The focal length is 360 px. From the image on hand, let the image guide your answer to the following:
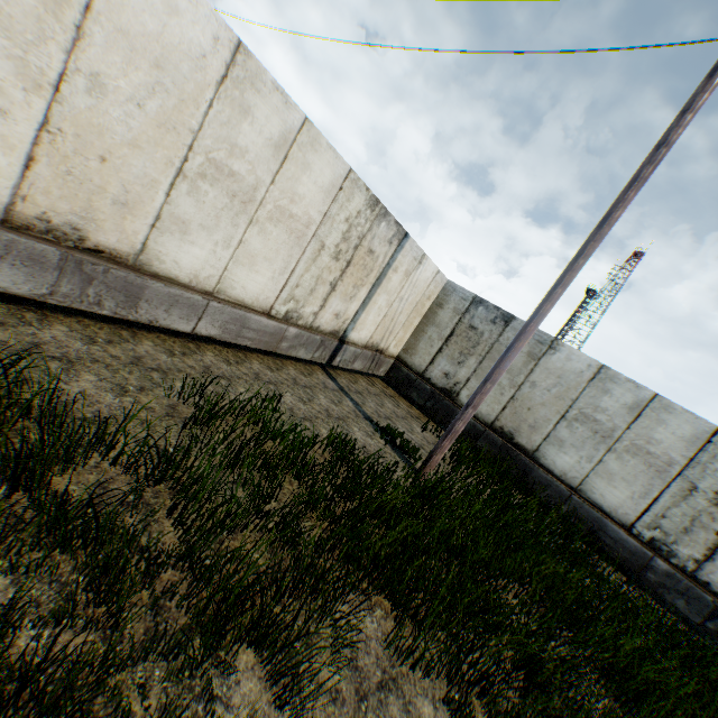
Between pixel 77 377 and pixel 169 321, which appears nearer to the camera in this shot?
pixel 77 377

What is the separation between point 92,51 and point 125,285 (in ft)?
7.74

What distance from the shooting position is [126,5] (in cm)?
329

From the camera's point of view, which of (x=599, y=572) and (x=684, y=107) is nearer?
(x=684, y=107)

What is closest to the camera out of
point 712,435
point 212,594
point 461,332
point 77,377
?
point 212,594

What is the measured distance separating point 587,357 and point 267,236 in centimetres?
809

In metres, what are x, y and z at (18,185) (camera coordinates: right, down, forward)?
(-3.28, -1.67, 3.46)

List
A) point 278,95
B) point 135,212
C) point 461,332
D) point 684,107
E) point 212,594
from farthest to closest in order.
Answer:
point 461,332 > point 684,107 > point 278,95 > point 135,212 > point 212,594

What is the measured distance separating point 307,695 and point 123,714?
92 cm

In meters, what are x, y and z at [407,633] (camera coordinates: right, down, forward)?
(0.42, 2.36, 3.09)

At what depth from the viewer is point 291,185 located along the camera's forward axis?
550 cm

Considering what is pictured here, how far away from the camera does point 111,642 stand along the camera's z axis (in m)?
1.75

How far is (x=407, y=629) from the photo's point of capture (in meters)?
3.12

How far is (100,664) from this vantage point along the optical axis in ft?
5.73

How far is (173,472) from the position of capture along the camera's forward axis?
9.77 ft

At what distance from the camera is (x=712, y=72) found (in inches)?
195

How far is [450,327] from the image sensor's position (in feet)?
35.5

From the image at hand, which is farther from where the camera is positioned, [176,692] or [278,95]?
[278,95]

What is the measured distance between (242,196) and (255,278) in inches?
52.5

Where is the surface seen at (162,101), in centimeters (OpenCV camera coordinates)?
(-212, -277, 386)

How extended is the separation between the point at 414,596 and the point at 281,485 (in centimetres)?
159

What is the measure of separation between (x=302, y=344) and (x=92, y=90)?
509 centimetres

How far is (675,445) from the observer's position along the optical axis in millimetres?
7906
